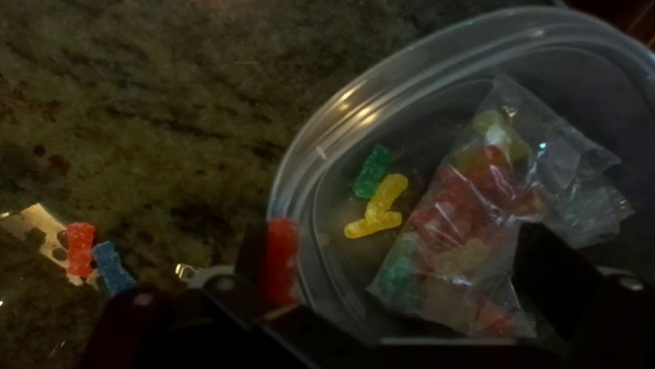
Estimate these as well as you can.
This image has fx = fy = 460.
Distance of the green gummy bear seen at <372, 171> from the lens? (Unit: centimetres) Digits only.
23.0
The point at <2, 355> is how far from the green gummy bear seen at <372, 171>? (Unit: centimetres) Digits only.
22.7
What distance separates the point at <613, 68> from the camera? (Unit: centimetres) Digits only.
16.2
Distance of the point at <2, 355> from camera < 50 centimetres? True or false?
True.
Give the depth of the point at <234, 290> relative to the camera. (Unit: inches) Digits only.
4.4
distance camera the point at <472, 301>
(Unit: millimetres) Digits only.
216
